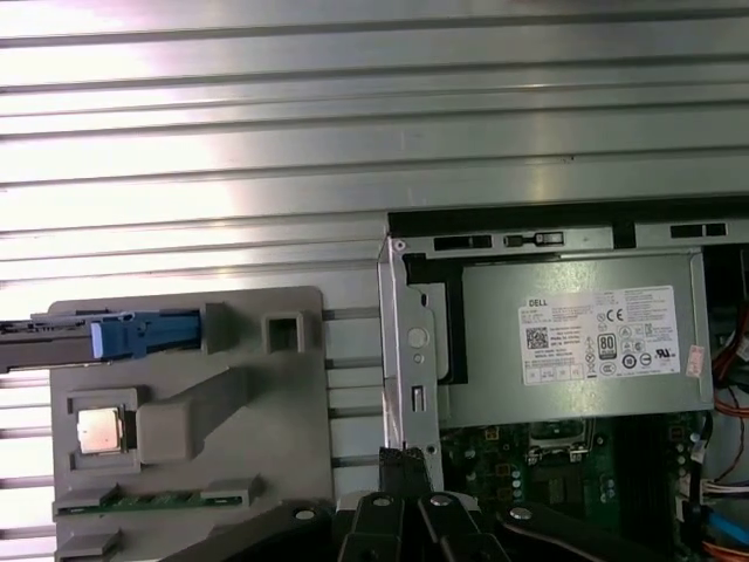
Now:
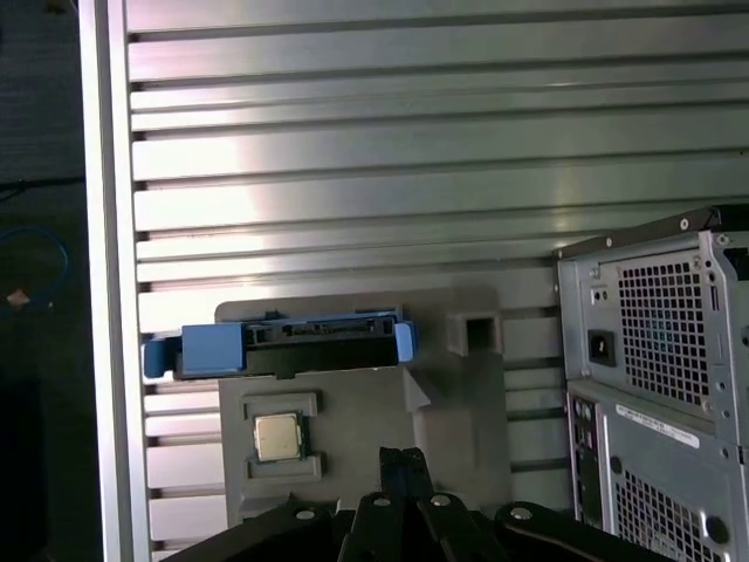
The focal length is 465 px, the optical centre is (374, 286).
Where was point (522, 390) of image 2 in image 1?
[347, 388]
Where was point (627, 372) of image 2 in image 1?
hidden
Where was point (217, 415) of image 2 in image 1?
[49, 408]
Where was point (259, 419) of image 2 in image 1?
[81, 413]
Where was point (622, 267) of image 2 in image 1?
hidden
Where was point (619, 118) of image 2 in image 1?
[447, 123]
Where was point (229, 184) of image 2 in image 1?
[66, 188]
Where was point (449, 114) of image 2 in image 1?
[279, 120]
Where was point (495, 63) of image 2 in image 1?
[325, 70]
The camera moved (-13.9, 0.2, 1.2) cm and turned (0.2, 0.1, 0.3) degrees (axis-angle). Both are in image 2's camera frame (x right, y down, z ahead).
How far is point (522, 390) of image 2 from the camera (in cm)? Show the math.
Same point in image 1: (347, 388)
Lens distortion: small
Without the rotation = (347, 388) rotated by (-0.2, -0.1, -0.3) degrees = (347, 390)
Shift in x = 347 - 522 = -175 px
Pixels from centre = 347 - 374 = -27 px
Depth = (focal length × move right - pixels from centre × move ahead) / shift = (465 × (-13.9) - (-27) × 1.2) / (-175) = (-6463.5 - (-32.4)) / (-175) = -6431.1 / (-175) = 36.7 cm
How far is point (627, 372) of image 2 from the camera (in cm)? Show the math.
Same point in image 1: hidden, so can't triangulate
Estimated depth ≈ 29.5 cm
